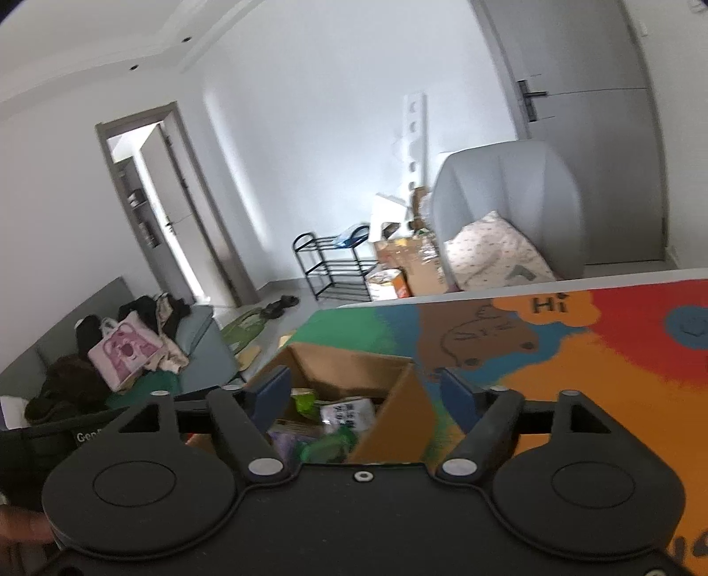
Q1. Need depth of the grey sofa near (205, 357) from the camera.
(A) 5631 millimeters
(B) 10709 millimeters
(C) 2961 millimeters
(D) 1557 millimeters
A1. D

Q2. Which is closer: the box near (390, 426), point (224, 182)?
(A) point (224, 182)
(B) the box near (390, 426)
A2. B

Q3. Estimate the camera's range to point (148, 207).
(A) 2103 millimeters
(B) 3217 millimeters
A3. B

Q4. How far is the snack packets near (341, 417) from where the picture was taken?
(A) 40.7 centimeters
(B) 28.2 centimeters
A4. B

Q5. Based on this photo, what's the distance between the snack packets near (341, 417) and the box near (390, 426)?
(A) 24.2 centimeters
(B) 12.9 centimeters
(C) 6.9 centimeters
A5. C

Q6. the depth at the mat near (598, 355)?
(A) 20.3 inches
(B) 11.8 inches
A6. B

